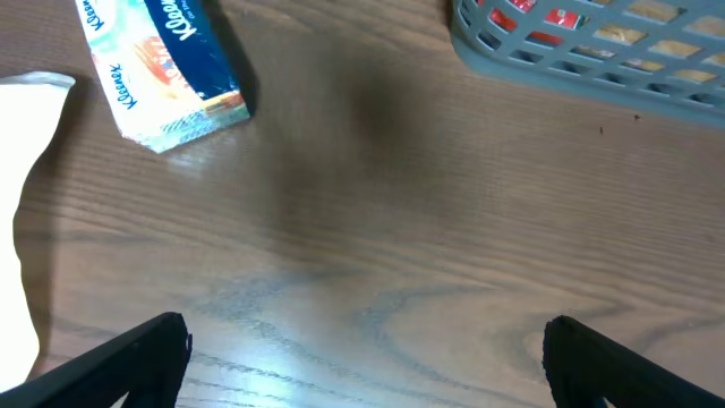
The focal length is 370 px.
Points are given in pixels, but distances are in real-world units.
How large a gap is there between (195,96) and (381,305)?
186 millimetres

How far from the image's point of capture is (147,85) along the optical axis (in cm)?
21.9

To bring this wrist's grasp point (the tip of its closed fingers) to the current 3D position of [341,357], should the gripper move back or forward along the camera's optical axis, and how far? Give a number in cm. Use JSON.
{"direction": "forward", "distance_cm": 16.4}

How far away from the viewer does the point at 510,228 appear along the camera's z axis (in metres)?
0.29

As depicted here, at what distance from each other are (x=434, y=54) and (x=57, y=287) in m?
0.33

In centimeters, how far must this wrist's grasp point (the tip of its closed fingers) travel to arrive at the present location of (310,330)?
17.7

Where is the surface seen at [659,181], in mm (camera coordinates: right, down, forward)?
(254, -20, 314)

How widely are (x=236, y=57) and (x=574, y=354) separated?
294 mm

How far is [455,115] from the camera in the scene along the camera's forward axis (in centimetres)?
30.1

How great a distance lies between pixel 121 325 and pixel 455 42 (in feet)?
1.08

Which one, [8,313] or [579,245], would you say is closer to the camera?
[8,313]

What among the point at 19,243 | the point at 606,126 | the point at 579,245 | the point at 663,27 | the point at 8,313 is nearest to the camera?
the point at 663,27

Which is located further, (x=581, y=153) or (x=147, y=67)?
(x=581, y=153)

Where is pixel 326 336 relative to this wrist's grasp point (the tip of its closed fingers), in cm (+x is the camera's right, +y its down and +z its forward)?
(-2.6, 5.9, 16.5)

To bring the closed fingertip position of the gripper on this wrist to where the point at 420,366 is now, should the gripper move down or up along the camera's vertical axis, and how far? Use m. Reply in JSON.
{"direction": "down", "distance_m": 0.083}

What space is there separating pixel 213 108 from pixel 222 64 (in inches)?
1.11

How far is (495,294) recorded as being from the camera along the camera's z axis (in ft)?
0.92

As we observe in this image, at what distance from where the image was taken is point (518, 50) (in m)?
0.26

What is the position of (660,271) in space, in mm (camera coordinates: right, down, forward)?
(244, 55, 300)

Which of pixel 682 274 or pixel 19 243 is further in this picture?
pixel 682 274

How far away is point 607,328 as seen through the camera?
0.939 feet

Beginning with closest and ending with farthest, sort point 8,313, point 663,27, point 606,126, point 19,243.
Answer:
point 663,27 < point 8,313 < point 19,243 < point 606,126

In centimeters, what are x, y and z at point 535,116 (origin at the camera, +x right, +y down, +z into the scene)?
(14.4, -7.5, 31.0)

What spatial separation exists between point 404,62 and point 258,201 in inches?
6.42

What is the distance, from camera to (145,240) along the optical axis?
25.6cm

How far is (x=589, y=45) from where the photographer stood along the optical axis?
9.00 inches

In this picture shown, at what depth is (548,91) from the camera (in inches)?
12.39
